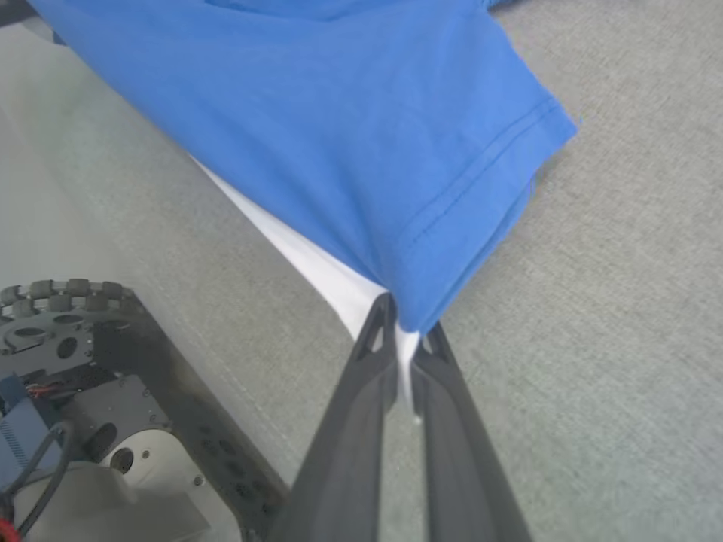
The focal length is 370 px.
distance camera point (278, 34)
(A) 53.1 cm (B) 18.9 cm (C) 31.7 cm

(B) 18.9 cm

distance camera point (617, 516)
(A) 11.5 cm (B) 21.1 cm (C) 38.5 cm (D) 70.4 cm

(A) 11.5 cm

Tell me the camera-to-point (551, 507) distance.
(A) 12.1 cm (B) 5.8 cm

(A) 12.1 cm

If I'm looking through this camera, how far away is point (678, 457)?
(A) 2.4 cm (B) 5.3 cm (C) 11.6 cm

(C) 11.6 cm

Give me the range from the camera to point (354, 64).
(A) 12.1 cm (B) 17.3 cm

(B) 17.3 cm

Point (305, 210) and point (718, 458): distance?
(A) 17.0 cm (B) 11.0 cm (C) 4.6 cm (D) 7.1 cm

(A) 17.0 cm

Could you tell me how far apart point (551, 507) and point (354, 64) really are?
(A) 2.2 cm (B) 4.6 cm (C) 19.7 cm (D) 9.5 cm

(C) 19.7 cm

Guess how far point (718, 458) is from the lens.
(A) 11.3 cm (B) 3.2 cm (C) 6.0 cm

(A) 11.3 cm

